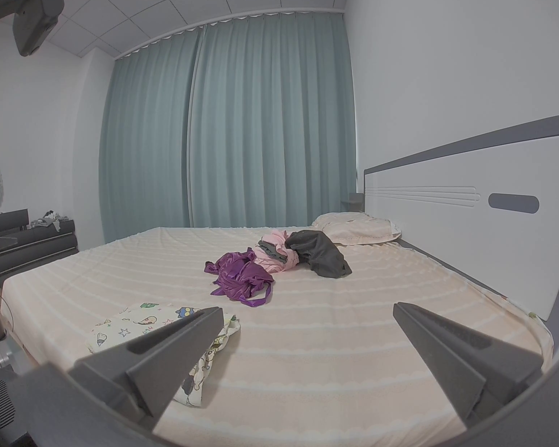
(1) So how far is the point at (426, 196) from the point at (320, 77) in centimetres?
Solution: approximately 171 cm
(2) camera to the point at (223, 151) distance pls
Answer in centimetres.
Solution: approximately 178 cm
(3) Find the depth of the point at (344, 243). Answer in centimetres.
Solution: approximately 90 cm
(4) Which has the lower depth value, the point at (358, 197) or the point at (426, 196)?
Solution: the point at (426, 196)
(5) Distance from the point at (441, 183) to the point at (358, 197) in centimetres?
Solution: approximately 110 cm
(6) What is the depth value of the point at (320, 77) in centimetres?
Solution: approximately 158 cm
